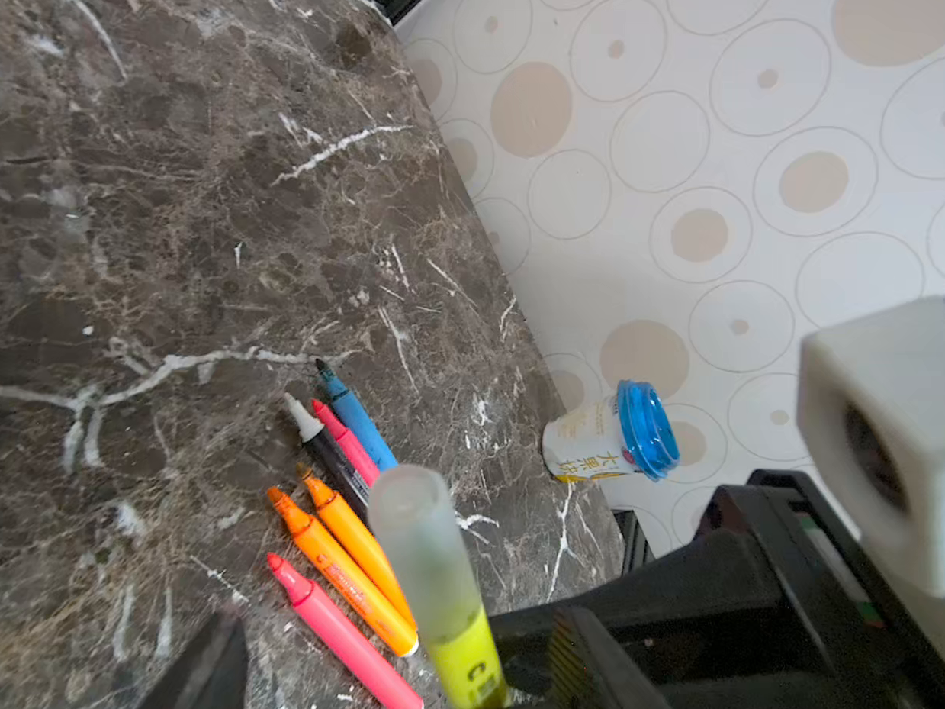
- Please report the left/right offset of the blue lid located at (647, 433) from the gripper. Give it in centimetres. Round it.
- 23 centimetres to the right
- Going 20 centimetres along the direction the fingers point: short of the blue lid located at (647, 433) still?
- yep
